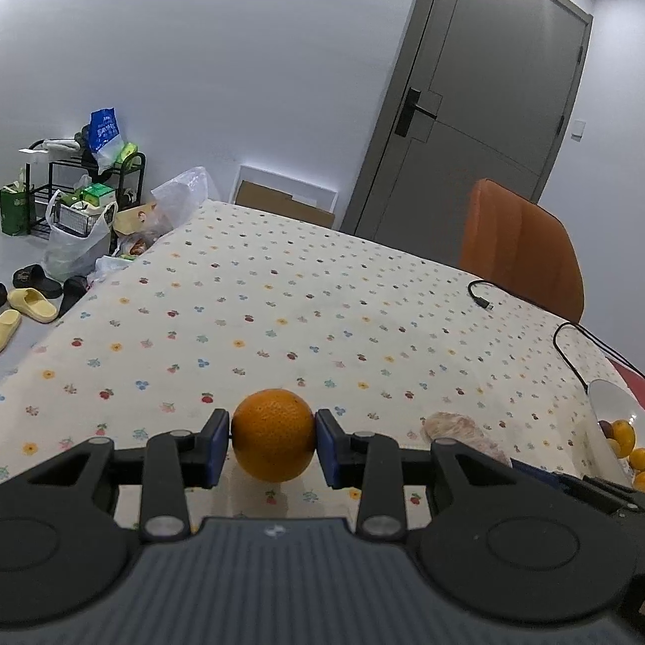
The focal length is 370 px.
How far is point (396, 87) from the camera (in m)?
1.309
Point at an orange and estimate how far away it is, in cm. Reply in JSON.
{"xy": [273, 438], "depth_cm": 13.3}
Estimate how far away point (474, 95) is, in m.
1.253
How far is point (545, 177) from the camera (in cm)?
136.3
